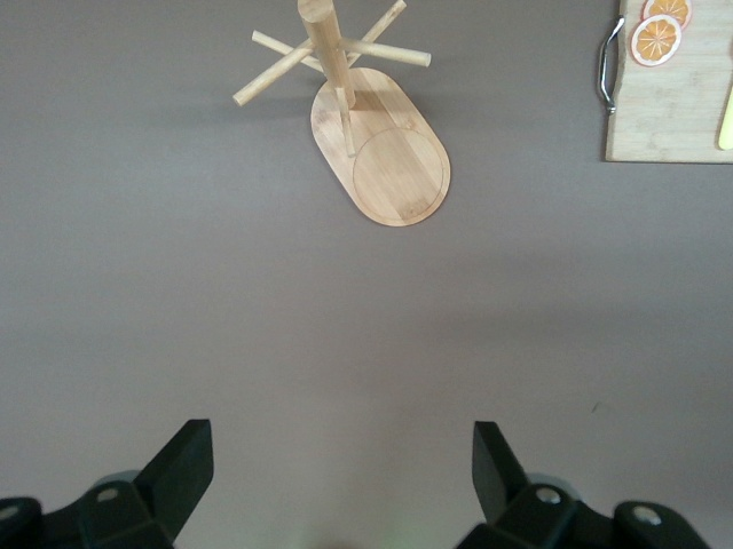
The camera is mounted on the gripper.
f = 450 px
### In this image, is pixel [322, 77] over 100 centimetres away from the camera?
no

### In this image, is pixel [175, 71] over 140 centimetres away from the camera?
no

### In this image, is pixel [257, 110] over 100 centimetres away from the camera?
no

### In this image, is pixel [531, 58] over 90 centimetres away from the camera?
no

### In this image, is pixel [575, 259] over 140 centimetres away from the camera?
no

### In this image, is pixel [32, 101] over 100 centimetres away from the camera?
no

